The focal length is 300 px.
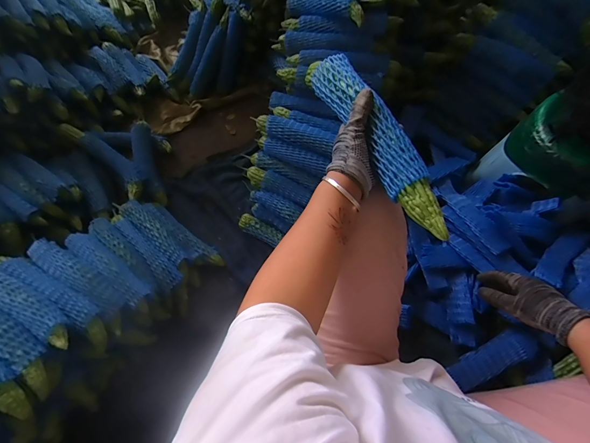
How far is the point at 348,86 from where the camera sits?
0.41 m

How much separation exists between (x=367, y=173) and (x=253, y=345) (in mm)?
255

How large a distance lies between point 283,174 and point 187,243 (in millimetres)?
310

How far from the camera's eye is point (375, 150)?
15.14 inches

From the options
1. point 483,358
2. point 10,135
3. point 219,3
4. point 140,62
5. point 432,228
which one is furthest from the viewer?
point 140,62

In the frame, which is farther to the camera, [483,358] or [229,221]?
[229,221]

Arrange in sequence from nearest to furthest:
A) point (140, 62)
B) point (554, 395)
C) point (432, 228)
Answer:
point (432, 228), point (554, 395), point (140, 62)

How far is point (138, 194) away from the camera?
0.86m

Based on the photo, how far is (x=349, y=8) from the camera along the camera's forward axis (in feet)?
2.38

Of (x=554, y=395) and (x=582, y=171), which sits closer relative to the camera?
(x=554, y=395)

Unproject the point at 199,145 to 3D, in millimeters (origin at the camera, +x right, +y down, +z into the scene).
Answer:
(-324, -260, 1026)

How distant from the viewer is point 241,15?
96.0 cm

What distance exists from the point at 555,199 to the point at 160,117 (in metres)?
1.19

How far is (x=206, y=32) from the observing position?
101.2 cm

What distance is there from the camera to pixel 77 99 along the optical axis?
929 mm

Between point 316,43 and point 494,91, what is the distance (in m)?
0.55

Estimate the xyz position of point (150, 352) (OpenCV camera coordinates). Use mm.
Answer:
(-353, 319, 735)

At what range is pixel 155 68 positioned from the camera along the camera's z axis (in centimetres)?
110.9

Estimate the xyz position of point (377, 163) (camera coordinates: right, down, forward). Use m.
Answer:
(0.105, -0.075, 0.385)

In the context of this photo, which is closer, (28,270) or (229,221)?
(28,270)

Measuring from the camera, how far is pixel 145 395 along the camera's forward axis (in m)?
0.71

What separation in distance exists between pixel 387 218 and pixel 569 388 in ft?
1.11

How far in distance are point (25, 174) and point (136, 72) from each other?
0.53 meters
